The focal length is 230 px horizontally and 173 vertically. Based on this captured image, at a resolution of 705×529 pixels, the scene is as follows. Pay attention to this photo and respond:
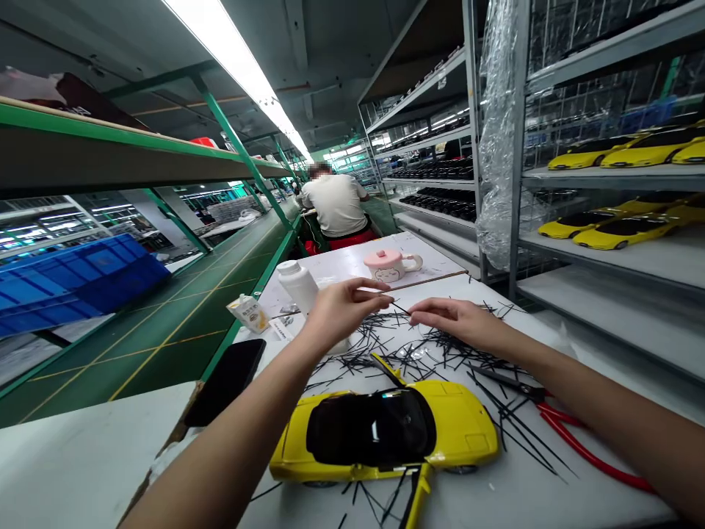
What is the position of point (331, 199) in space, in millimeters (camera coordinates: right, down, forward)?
(-141, -591, 1613)

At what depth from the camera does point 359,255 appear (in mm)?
886

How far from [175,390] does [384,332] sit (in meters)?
0.404

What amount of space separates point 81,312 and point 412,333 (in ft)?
4.352

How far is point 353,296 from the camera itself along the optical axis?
10.95 inches

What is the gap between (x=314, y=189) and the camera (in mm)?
1626

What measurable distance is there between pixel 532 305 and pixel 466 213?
769 mm

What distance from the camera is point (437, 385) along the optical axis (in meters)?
0.286

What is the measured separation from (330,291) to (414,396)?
0.641 feet

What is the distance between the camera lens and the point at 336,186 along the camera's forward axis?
1577 millimetres

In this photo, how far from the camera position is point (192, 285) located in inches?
43.13

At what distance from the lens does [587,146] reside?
587 millimetres

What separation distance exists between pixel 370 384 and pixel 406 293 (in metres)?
0.273

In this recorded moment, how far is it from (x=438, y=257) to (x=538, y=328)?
71.3 centimetres

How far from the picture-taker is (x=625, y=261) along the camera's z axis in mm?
564

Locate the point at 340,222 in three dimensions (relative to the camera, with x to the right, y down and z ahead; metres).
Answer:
(-0.088, -0.413, 1.724)

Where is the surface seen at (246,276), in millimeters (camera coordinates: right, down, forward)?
(-468, 73, 1032)

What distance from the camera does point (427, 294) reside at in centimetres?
53.0
